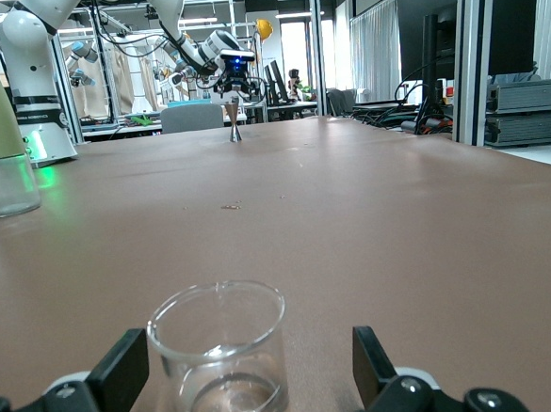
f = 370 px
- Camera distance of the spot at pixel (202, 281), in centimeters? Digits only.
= 28.6
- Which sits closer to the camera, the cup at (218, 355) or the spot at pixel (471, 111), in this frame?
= cup at (218, 355)
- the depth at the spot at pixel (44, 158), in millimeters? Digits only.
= 1006
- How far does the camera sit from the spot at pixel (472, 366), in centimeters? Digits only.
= 17.7
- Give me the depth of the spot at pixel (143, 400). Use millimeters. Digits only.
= 177
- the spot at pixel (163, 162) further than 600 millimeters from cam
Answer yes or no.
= Yes.
